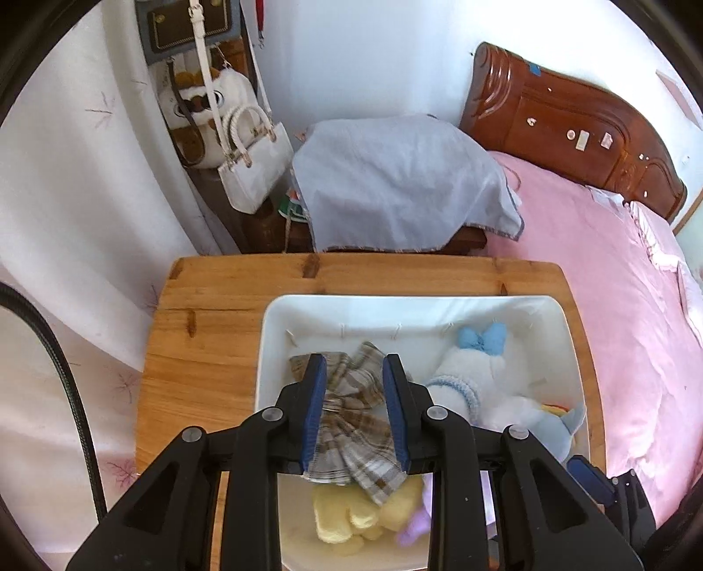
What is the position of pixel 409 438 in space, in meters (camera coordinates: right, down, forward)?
(0.017, 0.042, 0.070)

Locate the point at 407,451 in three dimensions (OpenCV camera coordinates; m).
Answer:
(0.016, 0.045, 0.067)

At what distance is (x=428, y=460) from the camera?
6.4 centimetres

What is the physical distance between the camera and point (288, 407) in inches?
3.20

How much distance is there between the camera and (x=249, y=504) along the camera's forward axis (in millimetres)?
42

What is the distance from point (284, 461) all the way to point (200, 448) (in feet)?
0.084

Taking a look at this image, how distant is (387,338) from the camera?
11.88 inches

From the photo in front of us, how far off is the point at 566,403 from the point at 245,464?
11.52 inches

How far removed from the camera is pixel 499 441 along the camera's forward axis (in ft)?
0.216

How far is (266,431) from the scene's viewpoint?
0.218ft

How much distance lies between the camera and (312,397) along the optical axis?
87 mm

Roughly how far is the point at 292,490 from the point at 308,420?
22.6 cm

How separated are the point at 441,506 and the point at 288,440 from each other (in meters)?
0.046

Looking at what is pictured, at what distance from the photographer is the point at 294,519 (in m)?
0.203

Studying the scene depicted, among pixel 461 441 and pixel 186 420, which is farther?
pixel 186 420

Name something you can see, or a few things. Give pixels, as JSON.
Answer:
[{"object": "light-blue bow", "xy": [481, 343]}, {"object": "honey-coloured wooden table", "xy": [207, 334]}, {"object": "brown plaid fabric bow", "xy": [352, 422]}, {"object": "pale yellow plush", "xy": [352, 514]}]

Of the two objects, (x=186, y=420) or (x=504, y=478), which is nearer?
(x=504, y=478)
